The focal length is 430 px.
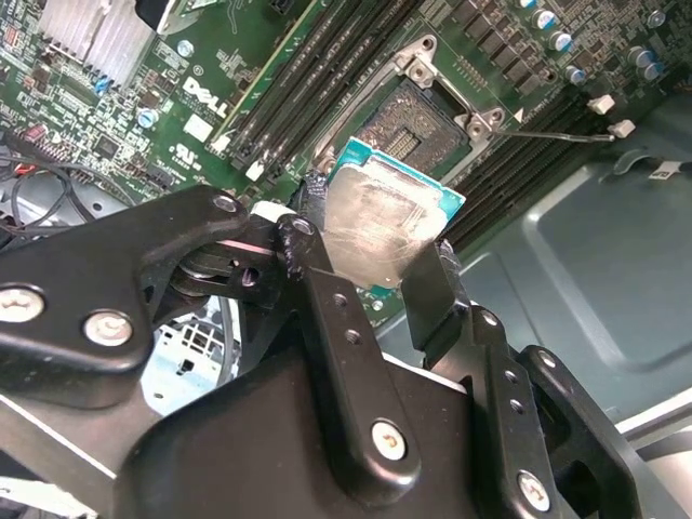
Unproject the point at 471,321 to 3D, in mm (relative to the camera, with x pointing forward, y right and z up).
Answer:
(114, 34, -17)

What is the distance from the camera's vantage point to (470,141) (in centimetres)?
24.5

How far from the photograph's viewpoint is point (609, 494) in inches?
3.39

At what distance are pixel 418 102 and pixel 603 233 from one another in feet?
0.39

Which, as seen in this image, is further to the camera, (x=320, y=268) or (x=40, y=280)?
(x=320, y=268)

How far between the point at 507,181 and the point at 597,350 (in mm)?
113

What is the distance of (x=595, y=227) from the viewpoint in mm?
230

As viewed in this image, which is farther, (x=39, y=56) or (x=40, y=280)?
(x=39, y=56)

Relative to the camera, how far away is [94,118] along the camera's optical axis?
0.24 m

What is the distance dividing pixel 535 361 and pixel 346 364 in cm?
6.2

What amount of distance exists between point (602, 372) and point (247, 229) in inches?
6.36

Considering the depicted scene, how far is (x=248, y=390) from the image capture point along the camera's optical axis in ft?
0.22

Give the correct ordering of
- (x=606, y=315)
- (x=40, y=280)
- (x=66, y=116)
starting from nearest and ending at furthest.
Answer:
(x=40, y=280), (x=606, y=315), (x=66, y=116)

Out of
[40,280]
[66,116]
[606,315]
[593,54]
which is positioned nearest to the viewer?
[40,280]

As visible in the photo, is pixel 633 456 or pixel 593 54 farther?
pixel 593 54

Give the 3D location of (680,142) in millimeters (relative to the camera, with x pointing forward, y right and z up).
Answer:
(212, 169, 58)

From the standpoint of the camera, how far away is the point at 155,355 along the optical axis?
234 mm

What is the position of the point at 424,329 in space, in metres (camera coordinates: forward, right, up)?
(0.131, 0.025, -0.022)

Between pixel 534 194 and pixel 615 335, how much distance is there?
10.7 cm

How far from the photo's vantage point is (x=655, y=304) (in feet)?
0.60

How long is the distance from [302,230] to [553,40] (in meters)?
0.18

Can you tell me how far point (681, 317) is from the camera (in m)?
0.17

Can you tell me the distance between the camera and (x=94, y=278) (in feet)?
0.22
